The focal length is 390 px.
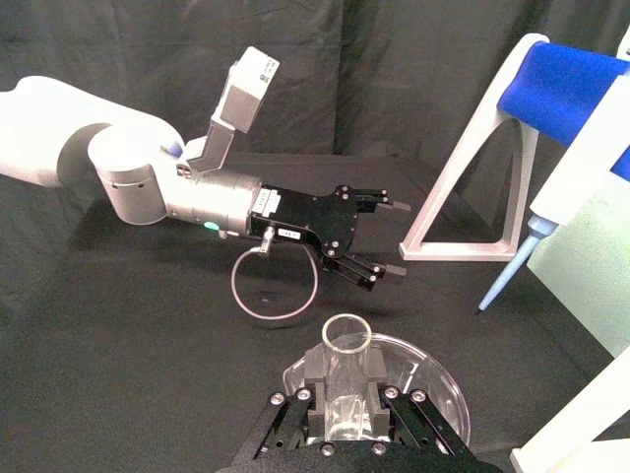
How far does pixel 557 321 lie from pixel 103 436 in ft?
1.554

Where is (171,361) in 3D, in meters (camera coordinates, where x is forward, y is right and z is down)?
(0.352, -0.130, 0.113)

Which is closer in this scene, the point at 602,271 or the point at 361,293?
the point at 361,293

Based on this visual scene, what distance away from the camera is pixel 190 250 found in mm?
490

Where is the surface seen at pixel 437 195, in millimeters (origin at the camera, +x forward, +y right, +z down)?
(476, 151, -51)

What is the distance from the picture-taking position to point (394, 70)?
729mm

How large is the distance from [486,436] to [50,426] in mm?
351

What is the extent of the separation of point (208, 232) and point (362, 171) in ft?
1.133

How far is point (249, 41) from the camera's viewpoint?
0.662 meters

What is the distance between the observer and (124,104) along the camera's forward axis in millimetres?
709

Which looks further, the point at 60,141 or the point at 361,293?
the point at 361,293

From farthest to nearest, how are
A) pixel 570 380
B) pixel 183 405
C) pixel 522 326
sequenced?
pixel 522 326, pixel 570 380, pixel 183 405

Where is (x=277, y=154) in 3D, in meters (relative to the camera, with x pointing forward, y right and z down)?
(0.778, -0.075, -0.166)

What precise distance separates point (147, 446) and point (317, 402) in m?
0.220

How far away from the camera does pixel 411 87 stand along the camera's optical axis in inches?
29.44

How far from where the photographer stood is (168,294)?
42.2cm

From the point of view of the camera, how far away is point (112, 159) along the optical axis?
0.331 metres

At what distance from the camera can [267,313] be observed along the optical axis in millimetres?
410

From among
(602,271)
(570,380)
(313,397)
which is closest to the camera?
(313,397)

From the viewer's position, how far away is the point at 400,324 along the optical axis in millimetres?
422

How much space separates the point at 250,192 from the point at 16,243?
78.2cm

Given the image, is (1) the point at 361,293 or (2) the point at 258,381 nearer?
(2) the point at 258,381

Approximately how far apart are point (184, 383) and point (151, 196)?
0.562ft
